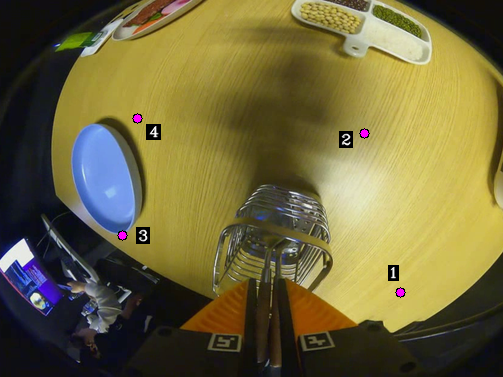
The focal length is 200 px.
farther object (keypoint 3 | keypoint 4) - keypoint 3
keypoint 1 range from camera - 0.205 m
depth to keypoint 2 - 0.162 m
